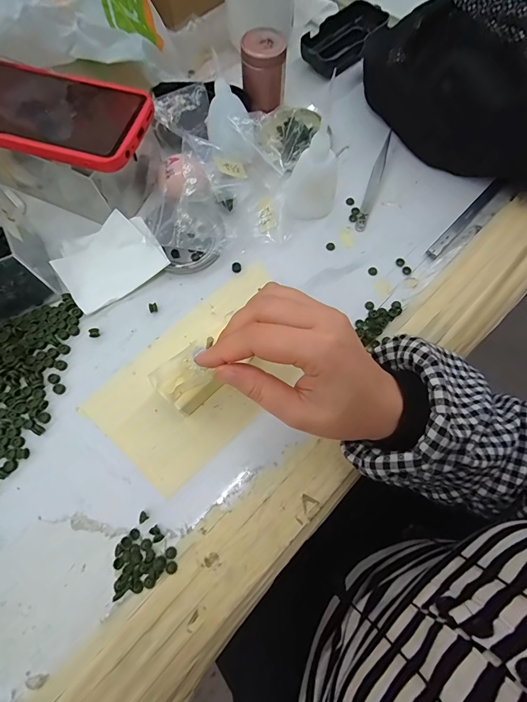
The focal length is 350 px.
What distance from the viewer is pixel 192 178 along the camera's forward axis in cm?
30.5

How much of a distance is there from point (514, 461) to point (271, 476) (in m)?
0.196

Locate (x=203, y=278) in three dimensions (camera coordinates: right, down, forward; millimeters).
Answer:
(-56, -68, 327)

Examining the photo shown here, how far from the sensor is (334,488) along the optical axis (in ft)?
0.895

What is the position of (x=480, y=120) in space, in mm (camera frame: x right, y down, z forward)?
(198, -211, 321)

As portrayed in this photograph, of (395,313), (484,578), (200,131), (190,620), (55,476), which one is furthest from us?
(200,131)

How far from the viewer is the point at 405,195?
0.357 metres

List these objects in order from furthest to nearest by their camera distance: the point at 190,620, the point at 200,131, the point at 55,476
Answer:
1. the point at 200,131
2. the point at 55,476
3. the point at 190,620

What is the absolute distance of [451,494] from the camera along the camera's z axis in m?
0.290

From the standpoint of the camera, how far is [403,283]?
328 mm

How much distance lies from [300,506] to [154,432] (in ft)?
0.422

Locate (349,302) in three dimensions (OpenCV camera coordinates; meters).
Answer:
(0.079, -0.045, 0.321)

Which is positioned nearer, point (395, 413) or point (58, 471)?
point (395, 413)

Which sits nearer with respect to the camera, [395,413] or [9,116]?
[395,413]

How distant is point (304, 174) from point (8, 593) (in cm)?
39.7

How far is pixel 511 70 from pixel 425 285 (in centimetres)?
18.8

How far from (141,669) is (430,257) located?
398 millimetres

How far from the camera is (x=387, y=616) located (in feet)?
0.796

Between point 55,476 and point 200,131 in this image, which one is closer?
point 55,476

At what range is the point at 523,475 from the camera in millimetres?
277

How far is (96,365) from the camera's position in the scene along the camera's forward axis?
0.305m

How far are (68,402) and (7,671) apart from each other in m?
0.182

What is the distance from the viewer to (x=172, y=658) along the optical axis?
0.236 metres
